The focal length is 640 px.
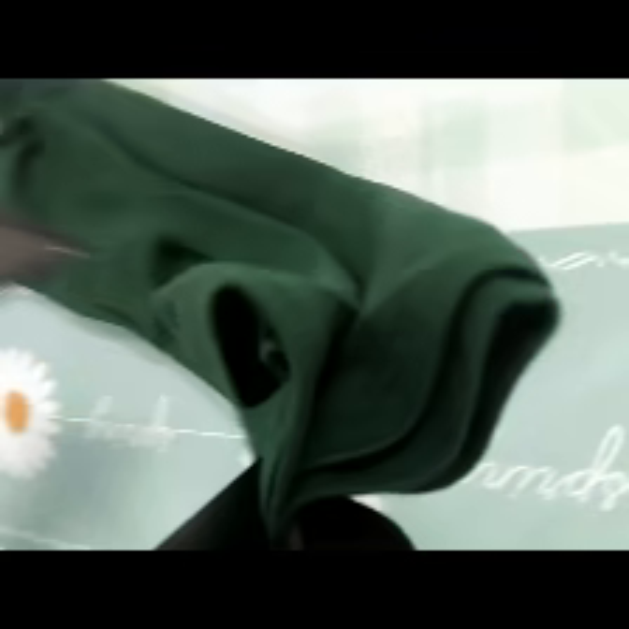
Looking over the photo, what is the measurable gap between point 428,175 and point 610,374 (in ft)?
0.50

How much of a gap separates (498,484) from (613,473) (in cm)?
6.0

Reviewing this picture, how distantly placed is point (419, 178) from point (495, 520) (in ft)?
0.68

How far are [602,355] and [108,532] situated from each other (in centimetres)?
40.3

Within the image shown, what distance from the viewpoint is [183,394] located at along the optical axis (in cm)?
50.0

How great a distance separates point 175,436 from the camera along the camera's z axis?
0.51m

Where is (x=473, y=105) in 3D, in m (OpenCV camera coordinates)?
(0.116, -0.142, 0.373)

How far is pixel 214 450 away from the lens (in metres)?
0.48

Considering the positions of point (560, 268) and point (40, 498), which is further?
point (40, 498)

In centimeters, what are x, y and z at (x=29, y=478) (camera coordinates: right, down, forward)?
(-22.4, 11.9, 59.5)

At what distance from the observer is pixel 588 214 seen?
34.3 cm

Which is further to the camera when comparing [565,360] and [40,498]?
[40,498]

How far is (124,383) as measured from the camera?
0.53 metres

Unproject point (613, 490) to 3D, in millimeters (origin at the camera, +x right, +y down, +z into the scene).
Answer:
(180, 74, 343)

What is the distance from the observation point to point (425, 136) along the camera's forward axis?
1.275 feet

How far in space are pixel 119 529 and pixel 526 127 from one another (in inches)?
16.66

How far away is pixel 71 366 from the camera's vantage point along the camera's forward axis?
0.57 meters

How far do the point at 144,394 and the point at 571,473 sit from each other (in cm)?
31.7

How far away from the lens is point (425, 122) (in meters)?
0.39

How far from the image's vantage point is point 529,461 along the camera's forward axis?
1.194 feet

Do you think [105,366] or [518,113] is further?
[105,366]
